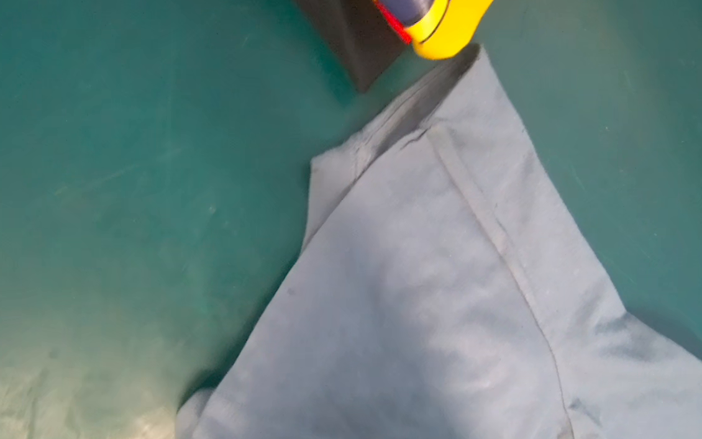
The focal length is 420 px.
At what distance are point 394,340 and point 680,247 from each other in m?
0.235

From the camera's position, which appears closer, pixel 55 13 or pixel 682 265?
pixel 55 13

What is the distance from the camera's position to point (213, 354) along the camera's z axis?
0.707ft

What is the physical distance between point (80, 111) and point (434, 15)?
0.555 feet

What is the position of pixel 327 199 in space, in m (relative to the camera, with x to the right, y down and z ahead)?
(-0.014, -0.009, 0.233)

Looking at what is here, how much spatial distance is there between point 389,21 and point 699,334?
32.5 cm

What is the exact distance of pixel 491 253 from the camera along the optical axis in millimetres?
266

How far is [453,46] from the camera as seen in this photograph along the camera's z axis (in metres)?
0.208

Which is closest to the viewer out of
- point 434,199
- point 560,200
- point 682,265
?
point 434,199

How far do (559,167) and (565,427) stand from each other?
0.543ft

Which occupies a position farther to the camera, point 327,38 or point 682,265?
point 682,265

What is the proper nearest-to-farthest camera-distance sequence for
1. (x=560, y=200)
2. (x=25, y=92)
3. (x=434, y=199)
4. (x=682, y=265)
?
(x=25, y=92) → (x=434, y=199) → (x=560, y=200) → (x=682, y=265)

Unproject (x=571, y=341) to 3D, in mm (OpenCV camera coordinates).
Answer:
(147, 77, 277)

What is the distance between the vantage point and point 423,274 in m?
0.249

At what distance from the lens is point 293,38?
229 mm

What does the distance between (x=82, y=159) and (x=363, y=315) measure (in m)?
0.160

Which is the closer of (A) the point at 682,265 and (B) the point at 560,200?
(B) the point at 560,200

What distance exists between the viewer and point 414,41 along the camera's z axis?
0.204 m

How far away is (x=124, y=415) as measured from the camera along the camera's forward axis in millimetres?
201

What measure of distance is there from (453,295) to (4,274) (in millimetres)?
236

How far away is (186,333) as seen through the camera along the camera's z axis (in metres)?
0.211

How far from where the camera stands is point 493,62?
268 millimetres

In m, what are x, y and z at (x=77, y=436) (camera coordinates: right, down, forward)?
(-0.137, 0.102, 0.195)
